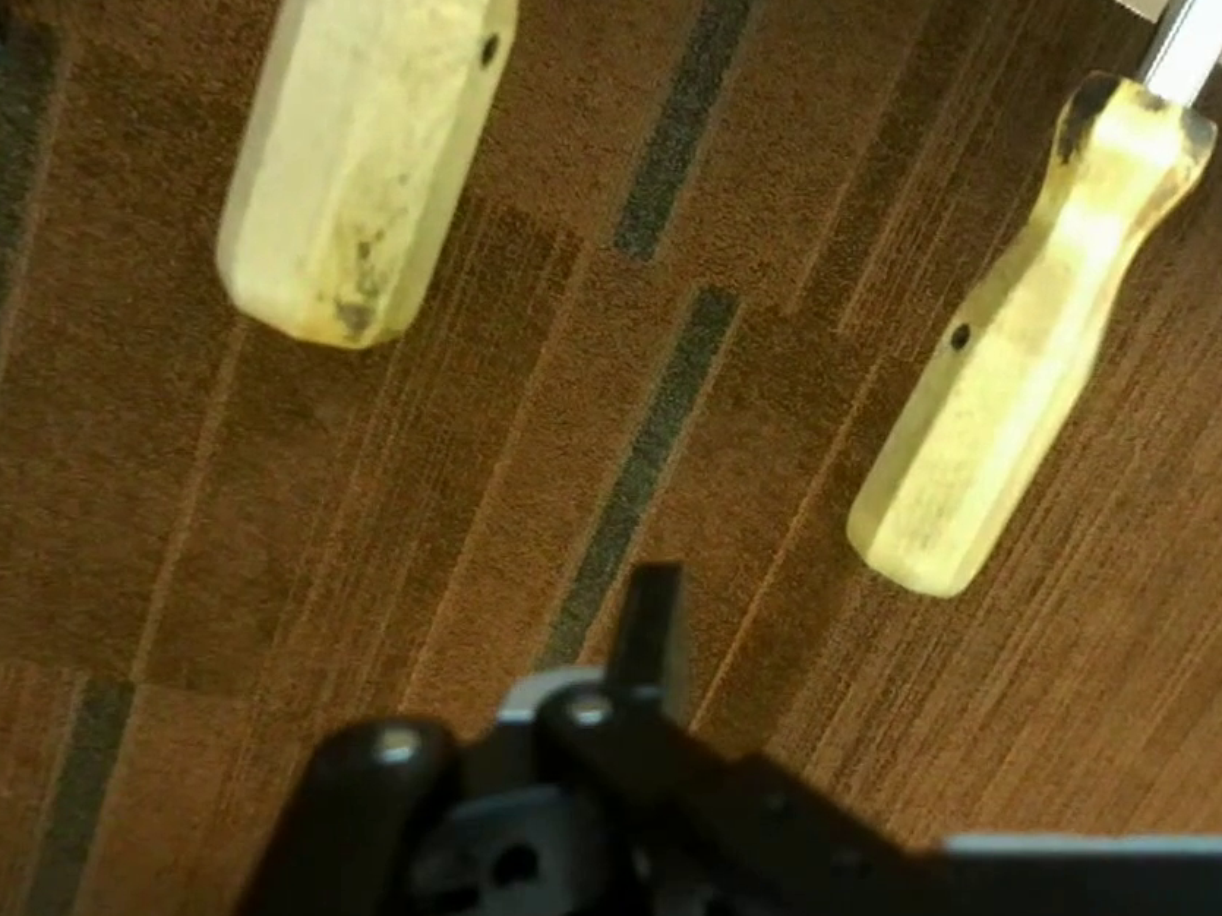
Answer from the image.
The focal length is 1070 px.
Query: the wooden handle located at [1010, 365], width
Give it in mm. No need to be exact.
Result: Roughly 33 mm.
Query: What depth would a depth sensor at the camera report for the wooden handle located at [1010, 365]? Give it in mm. No need to be exact.
Result: Its depth is about 244 mm.
